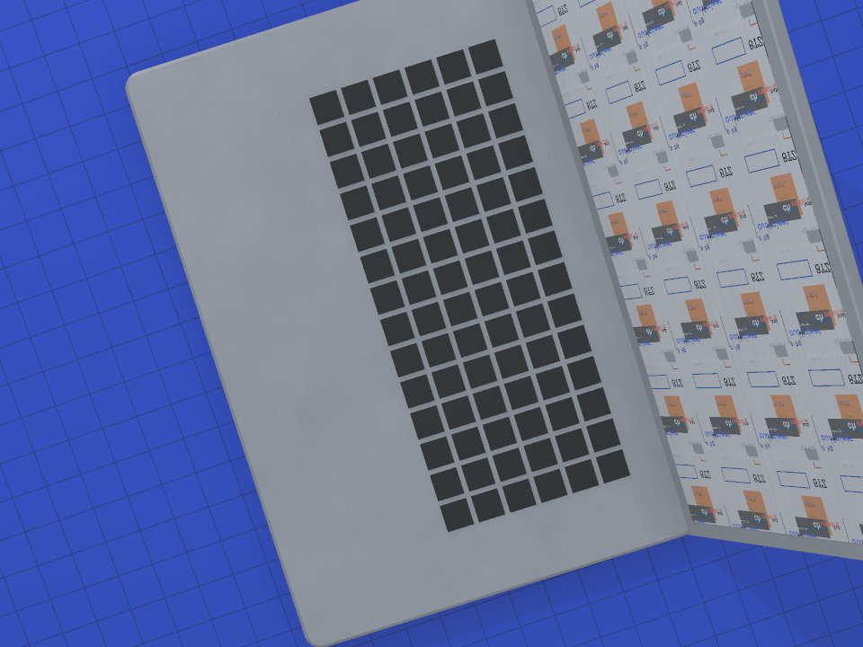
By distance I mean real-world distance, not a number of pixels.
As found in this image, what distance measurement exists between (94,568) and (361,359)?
0.665 ft

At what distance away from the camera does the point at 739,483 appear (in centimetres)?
86.4

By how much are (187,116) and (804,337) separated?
37.2cm

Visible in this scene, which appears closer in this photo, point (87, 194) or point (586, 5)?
point (586, 5)

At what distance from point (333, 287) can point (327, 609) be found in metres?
0.189

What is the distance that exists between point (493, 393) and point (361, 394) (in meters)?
0.076

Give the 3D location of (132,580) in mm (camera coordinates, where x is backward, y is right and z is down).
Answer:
(-949, -177, 152)

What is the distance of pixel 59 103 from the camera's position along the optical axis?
92.8 centimetres

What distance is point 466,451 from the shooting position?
3.049ft

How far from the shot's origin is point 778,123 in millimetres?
733

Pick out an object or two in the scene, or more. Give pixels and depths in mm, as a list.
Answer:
- laptop (515,290): 922 mm

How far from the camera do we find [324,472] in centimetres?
93.2

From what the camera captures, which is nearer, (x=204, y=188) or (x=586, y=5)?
(x=586, y=5)

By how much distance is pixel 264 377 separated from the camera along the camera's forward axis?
0.927 meters

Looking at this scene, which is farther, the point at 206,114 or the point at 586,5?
the point at 206,114

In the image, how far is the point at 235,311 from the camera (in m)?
0.924

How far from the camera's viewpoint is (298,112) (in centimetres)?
91.6

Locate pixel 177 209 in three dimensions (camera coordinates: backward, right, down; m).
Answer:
(-0.920, -0.146, -0.065)
